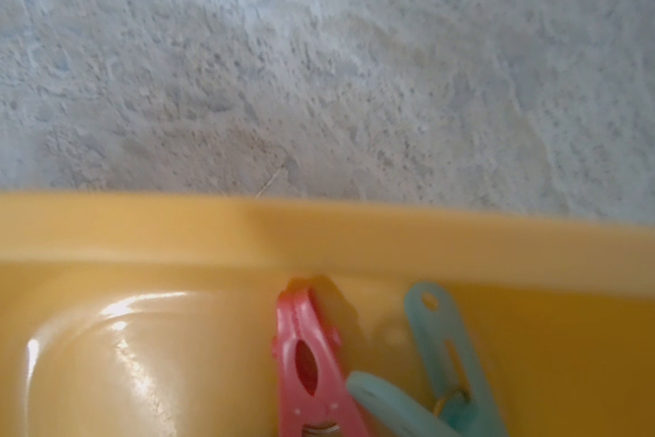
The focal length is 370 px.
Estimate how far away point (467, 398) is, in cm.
9.5
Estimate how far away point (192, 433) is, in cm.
9.9
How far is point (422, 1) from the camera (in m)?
0.09
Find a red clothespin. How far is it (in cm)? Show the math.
Pixel: (311, 378)
Opposite edges: (279, 436), (357, 405)
Apparent span = sqrt((357 - 279)^2 + (436 - 405)^2) = 84 px
Real span ≈ 2.0 cm
Distance = focal length * real span / apparent span = 370 * 2.0 / 84 = 8.8 cm
